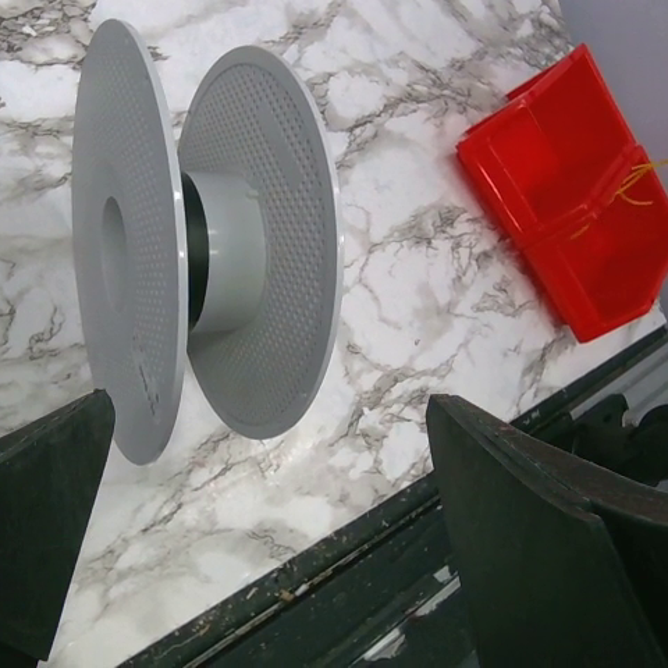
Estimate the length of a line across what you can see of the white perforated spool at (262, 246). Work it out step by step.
Actual span ≈ 18.3 cm
Edges: (253, 47), (271, 436)
Apparent span = √((271 − 253)² + (436 − 47)²) = 389 px
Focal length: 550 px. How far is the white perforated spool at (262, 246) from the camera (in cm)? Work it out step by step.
Depth = focal length × actual span ÷ apparent span = 550 × 18.3 ÷ 389 = 25.9 cm
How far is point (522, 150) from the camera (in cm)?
59.5
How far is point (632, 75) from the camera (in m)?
0.676
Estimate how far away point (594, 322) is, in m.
0.544
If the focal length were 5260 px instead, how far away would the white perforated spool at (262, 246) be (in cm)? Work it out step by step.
Depth = focal length × actual span ÷ apparent span = 5260 × 18.3 ÷ 389 = 247.4 cm
